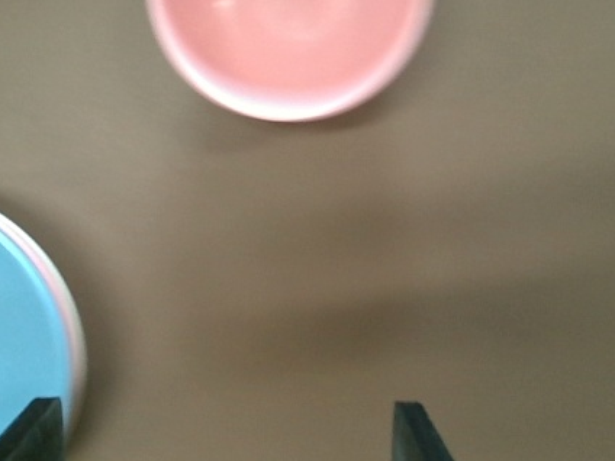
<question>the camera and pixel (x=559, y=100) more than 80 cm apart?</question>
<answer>No.</answer>
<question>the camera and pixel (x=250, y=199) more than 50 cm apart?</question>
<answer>No.</answer>
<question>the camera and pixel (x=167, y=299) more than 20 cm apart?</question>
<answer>Yes.</answer>
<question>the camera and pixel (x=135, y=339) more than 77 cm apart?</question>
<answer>No.</answer>
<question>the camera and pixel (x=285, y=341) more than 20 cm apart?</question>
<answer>Yes.</answer>
